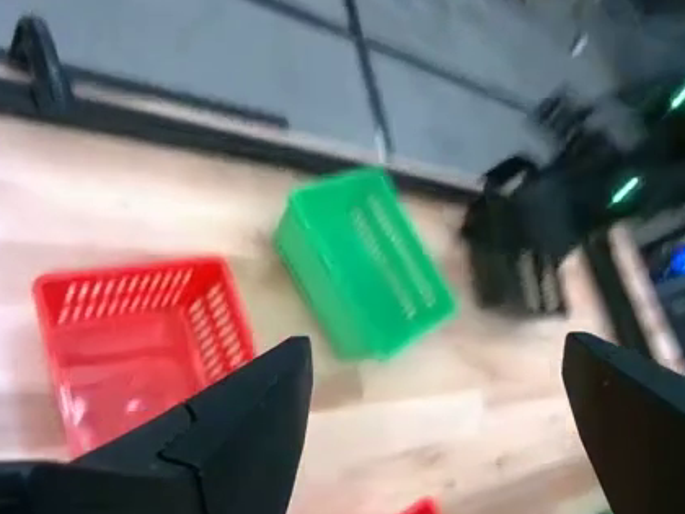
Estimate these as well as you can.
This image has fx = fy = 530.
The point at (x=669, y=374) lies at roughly 78 millimeters from the camera.
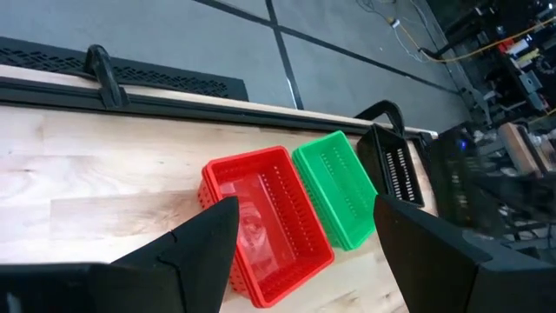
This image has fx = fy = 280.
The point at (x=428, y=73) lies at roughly 3844 millimeters from the camera.
